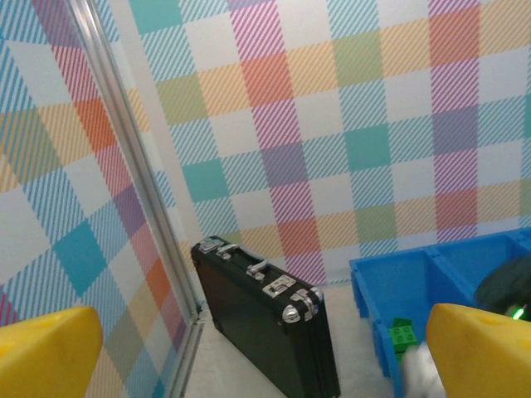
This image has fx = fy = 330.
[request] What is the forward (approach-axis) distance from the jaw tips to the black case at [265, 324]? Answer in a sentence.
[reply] Along the tool axis, the black case at [265, 324] sits beyond the tool tip by 26 cm.
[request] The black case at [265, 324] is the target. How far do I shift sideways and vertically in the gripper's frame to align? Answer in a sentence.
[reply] The in-plane displacement from the gripper axis to the black case at [265, 324] amounts to 1 cm right and 28 cm down.
